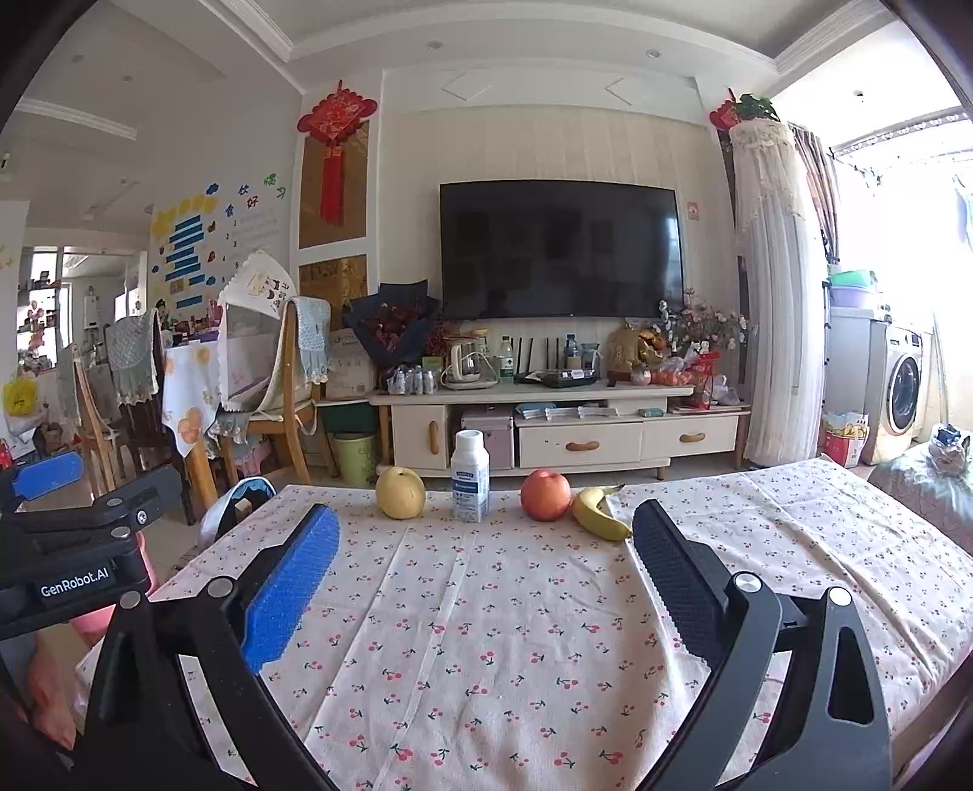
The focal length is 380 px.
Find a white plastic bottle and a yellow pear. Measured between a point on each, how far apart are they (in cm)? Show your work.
White plastic bottle: pixel (471, 474), depth ≈ 53.0 cm
Yellow pear: pixel (401, 492), depth ≈ 54.1 cm
Gap across the image ≈ 11.1 cm
Depth gap = 54.1 − 53.0 = 1.1 cm
Straight-line distance = √(gap across the image² + depth gap²) = √(11.1² + 1.1²) = 11.2 cm
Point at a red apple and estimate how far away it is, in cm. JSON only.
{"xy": [547, 495], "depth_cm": 52.9}
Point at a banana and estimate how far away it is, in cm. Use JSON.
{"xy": [599, 515], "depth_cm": 48.3}
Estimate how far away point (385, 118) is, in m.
1.57
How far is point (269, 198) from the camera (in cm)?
170.3
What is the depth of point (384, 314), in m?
1.63
